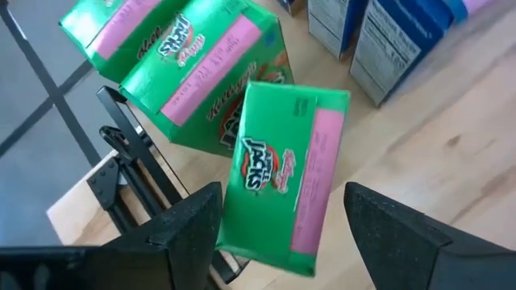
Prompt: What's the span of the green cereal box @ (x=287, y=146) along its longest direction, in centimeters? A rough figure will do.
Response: 7 centimeters

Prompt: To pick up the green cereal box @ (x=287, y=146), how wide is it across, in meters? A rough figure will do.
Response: 0.04 meters

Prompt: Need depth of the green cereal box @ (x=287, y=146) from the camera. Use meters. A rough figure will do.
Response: 0.10 meters

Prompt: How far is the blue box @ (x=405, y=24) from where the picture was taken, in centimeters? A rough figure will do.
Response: 11 centimeters

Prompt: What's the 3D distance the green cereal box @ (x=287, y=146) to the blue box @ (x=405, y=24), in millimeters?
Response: 76 millimeters

